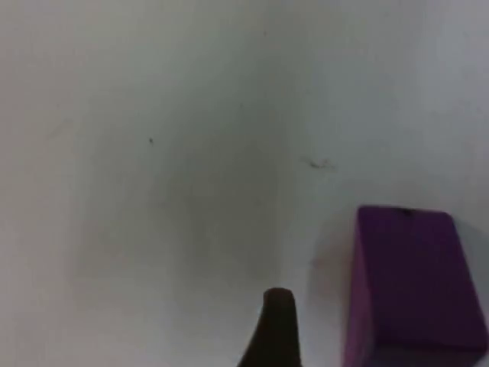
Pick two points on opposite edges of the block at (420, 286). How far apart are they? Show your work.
Real size ~ 3.2 cm
Endpoints: (351, 286), (474, 286)
Size in the image = 474 - 351 = 123 px
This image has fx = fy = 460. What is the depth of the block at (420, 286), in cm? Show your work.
Distance = focal length * real size / size in the image = 460 * 3.2 / 123 = 12.0 cm
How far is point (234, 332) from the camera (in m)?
0.144
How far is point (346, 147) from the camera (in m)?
0.141
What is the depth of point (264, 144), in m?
0.140
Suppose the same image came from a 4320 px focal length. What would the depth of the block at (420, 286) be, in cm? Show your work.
Distance = focal length * real size / size in the image = 4320 * 3.2 / 123 = 112.4 cm
